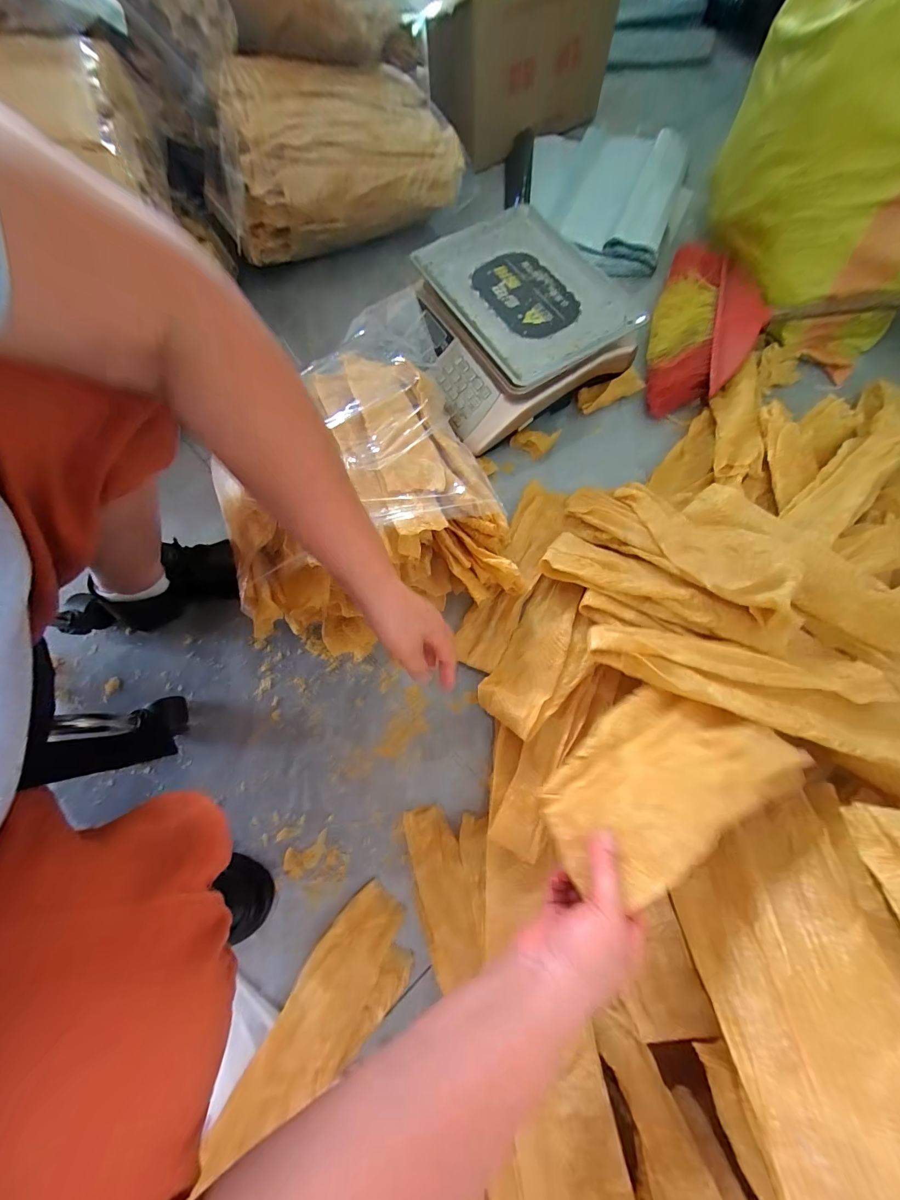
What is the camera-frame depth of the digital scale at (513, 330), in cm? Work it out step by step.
Edges: (449, 420), (637, 311)
Actual size parallel to the image plane ≈ 37.0 cm
Apparent size = √((637 - 449)² + (420 - 311)²) = 217 px
Focal length ≈ 390 px
Depth = focal length · actual size / apparent size = 390 · 37.0 / 217 = 66.5 cm
